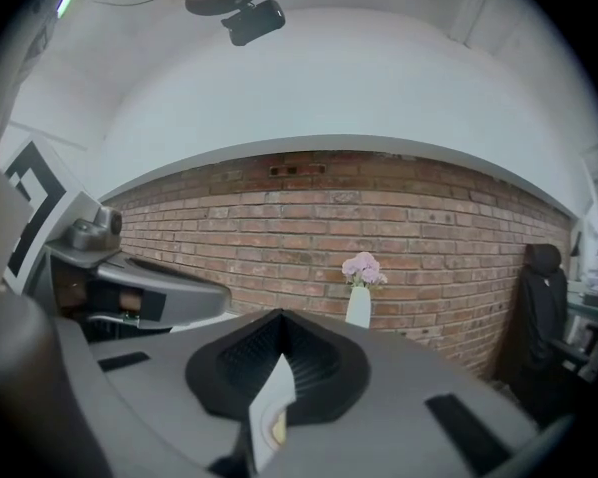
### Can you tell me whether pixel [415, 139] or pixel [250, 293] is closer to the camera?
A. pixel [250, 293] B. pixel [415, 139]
B.

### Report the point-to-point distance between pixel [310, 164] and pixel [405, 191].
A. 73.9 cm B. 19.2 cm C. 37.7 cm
C.

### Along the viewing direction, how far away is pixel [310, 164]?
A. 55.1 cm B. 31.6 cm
A.

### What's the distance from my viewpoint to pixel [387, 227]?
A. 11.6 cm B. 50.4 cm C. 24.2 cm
B.

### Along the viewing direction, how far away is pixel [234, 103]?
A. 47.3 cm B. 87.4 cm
A.

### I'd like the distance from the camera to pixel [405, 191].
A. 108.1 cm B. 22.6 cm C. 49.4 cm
C.

